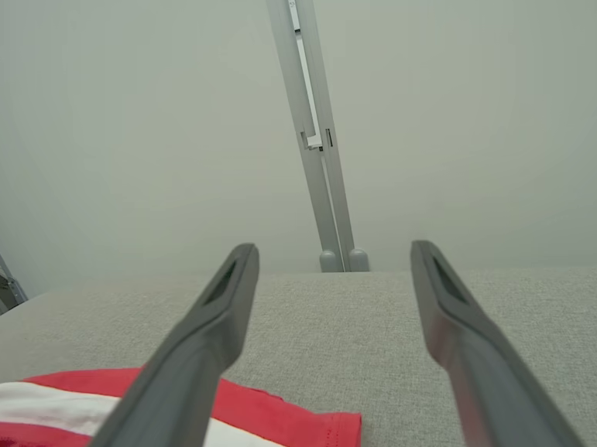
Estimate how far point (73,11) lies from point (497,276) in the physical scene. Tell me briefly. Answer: Roughly 36.5 in.
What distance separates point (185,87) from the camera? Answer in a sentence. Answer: It's 31.2 in away.
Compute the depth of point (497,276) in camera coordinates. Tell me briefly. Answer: Roughly 16.4 in.
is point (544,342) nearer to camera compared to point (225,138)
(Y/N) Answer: Y
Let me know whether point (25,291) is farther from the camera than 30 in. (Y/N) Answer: Y
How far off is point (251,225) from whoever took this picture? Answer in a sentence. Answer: It's about 34.8 in away.
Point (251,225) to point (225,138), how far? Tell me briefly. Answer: Close to 8.0 in.
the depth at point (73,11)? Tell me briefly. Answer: Roughly 31.3 in from the viewpoint.
